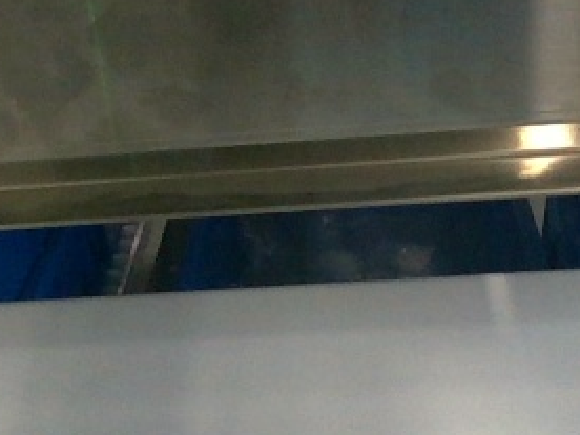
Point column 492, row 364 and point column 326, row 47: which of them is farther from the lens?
point column 492, row 364

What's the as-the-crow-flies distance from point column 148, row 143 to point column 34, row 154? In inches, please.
1.8

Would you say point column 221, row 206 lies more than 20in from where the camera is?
Nope.

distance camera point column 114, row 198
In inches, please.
13.7

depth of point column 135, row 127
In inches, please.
13.0

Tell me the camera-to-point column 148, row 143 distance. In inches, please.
13.1

